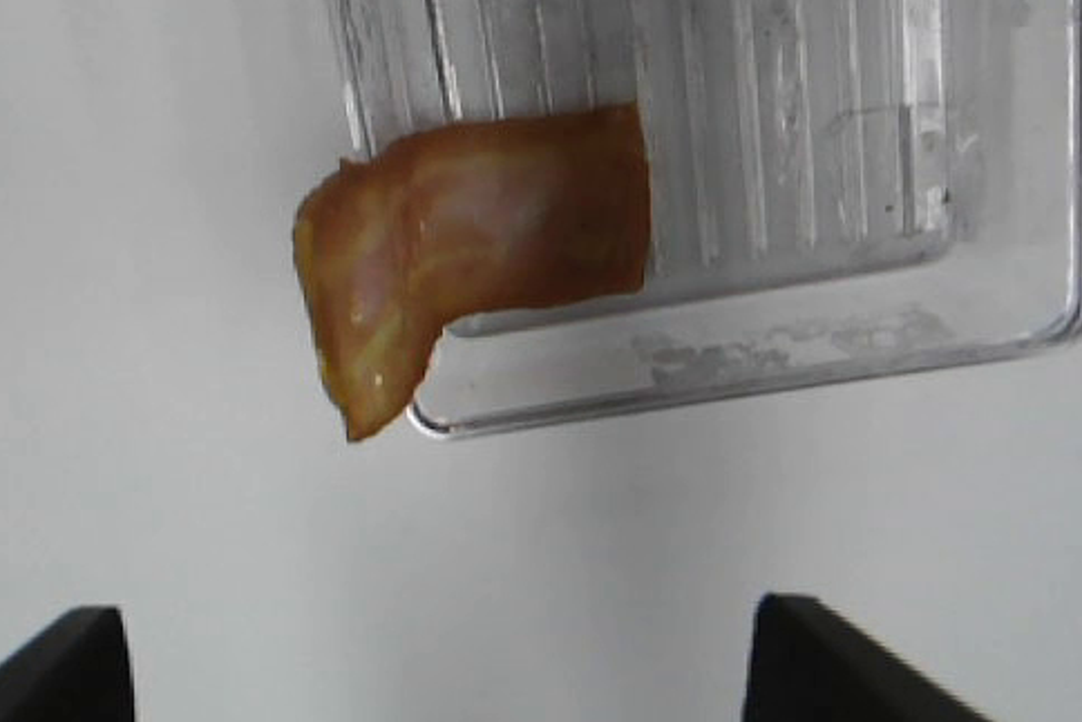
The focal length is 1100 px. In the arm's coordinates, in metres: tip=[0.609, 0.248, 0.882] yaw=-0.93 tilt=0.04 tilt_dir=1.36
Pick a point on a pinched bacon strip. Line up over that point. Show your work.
Pinched bacon strip: at (490, 215)
Going straight down, the gripper lands at: (441, 361)
Offset right in the image ≈ 0.010 m
Offset up in the image ≈ 0.026 m
Image right, in the arm's axes = (cos(yaw), sin(yaw)) = (cos(-0.93), sin(-0.93)) = (0.598, -0.802)
Image up, in the arm's axes = (-sin(yaw), cos(yaw)) = (0.802, 0.598)
Move = offset right · image right + offset up · image up = 0.010 · (0.598, -0.802) + 0.026 · (0.802, 0.598) = (0.027, 0.008) m
Target = tip + move = (0.609, 0.248) + (0.027, 0.008) = (0.636, 0.256) m
Length of the move = √(0.027² + 0.008²) = 0.028 m
Already lined up (within 0.02 m)? 0.028 ≥ 0.02, so no
